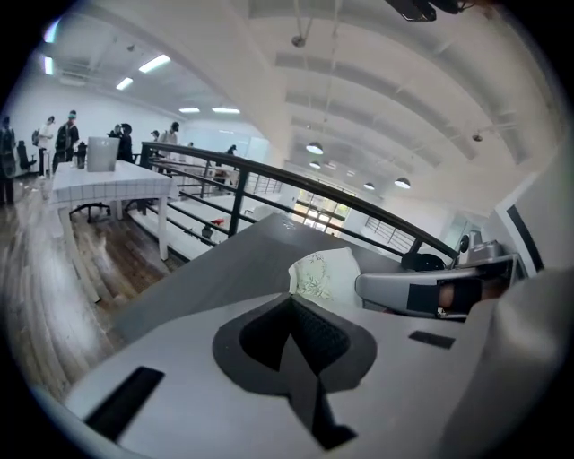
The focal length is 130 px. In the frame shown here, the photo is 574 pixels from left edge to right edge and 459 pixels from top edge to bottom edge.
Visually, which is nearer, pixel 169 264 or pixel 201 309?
pixel 201 309

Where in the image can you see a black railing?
(268, 184)

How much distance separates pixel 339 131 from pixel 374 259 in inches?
210.08

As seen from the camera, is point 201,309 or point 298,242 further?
point 298,242

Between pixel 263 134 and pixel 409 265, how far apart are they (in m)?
4.52

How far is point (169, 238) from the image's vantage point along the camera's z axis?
1145 millimetres

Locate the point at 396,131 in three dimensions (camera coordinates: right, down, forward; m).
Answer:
(3.287, -2.964, 3.007)

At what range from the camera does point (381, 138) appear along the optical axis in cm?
351.6

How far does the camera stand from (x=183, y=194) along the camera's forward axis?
1.04m

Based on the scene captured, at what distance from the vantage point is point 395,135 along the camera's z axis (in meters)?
3.14

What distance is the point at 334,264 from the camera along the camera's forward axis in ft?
0.50

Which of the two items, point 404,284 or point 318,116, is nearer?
point 404,284

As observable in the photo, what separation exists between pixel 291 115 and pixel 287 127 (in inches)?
23.09

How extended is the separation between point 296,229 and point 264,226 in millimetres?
190

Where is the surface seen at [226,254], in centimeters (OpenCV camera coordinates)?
(-15.8, 6.7, 31.6)

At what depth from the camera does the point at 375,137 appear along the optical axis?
11.939 feet

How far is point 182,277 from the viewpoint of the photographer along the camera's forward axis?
0.684 ft

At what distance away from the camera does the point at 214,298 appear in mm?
203
